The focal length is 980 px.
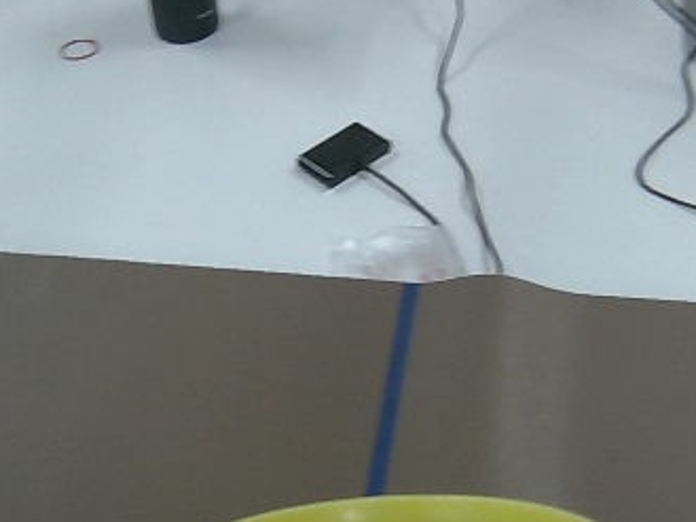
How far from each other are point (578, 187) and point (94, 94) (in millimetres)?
406

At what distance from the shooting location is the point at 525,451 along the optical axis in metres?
0.486

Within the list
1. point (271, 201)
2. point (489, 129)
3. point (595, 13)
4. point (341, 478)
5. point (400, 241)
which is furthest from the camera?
point (595, 13)

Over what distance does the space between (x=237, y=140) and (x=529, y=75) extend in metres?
0.250

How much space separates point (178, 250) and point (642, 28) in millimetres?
458

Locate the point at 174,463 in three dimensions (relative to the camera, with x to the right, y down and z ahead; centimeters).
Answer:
(-8.6, 10.0, 48.1)

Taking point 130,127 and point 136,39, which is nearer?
point 130,127

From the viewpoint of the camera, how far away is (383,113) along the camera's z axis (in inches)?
31.28

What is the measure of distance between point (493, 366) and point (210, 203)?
0.922 ft

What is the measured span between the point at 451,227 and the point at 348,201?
0.083 metres

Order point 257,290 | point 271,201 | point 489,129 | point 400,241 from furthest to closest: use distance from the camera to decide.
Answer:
point 489,129 → point 271,201 → point 400,241 → point 257,290

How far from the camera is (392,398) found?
1.669 ft

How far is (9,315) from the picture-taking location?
1.797 feet

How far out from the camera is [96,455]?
0.484 meters

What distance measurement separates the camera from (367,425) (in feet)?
1.631

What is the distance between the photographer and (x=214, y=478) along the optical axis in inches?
18.73

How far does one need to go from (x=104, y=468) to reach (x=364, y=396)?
0.136 m

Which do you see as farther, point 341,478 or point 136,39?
point 136,39

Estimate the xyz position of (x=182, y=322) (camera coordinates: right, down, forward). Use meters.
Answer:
(-0.092, 0.034, 0.545)

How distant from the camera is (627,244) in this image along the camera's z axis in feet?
2.095

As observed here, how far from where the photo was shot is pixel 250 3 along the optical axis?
905 mm

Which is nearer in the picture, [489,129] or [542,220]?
[542,220]

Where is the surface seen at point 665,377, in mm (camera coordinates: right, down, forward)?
(167, 61, 519)
